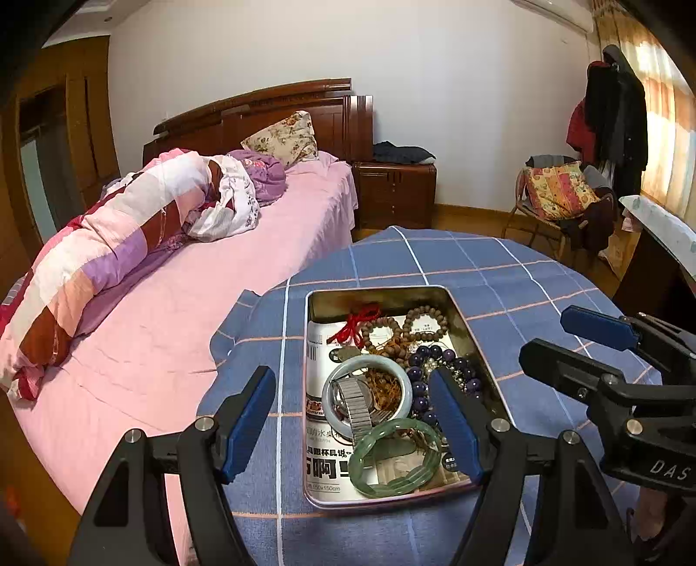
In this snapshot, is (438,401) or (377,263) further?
(377,263)

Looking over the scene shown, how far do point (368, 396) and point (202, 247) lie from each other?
801mm

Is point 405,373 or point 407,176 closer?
point 405,373

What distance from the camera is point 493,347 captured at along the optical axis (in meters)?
0.27

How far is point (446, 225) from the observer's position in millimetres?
1862

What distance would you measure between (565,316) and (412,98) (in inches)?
79.62

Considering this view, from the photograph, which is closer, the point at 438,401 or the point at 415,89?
the point at 438,401

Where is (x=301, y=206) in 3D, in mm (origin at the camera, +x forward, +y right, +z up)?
(1014, -197, 375)

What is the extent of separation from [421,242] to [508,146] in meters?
1.97

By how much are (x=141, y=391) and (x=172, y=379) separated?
7.8 centimetres

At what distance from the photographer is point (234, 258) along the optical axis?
0.71 metres

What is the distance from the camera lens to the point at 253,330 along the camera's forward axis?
287mm

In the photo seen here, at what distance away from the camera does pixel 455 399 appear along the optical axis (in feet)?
0.29

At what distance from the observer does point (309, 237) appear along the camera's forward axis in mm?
832

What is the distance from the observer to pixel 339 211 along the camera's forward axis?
46.87 inches

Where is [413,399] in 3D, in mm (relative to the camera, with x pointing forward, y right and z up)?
(202, 50, -79)

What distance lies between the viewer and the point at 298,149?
140.9cm

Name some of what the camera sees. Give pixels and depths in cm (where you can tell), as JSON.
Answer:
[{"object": "wooden nightstand", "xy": [394, 192], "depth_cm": 160.8}, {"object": "rolled quilt", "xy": [109, 253]}, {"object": "red cord", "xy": [359, 325]}, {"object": "pale bangle", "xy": [368, 364]}, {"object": "blue checked cloth", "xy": [500, 279], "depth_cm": 35.5}, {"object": "green jade bangle", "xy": [394, 457]}]
